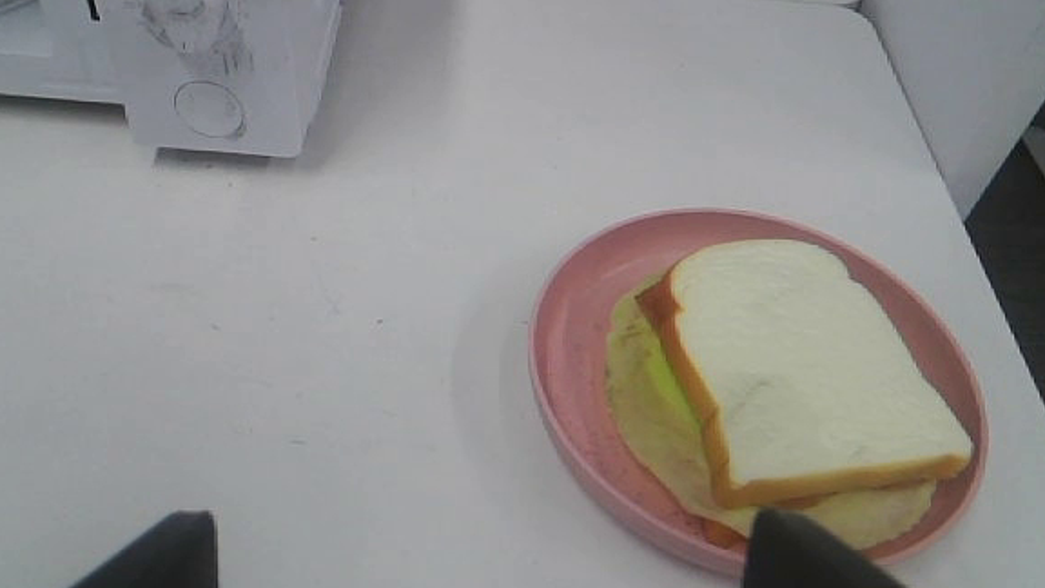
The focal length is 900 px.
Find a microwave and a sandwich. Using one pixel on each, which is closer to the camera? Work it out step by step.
Microwave: pixel (204, 35), depth ≈ 43.5 cm
Sandwich: pixel (764, 385), depth ≈ 38.6 cm
Comparison: 38.6 < 43.5
Closer: sandwich
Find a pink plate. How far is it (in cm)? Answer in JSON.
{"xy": [635, 249], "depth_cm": 47.9}
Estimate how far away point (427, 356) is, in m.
0.45
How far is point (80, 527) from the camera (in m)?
0.38
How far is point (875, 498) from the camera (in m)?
0.39
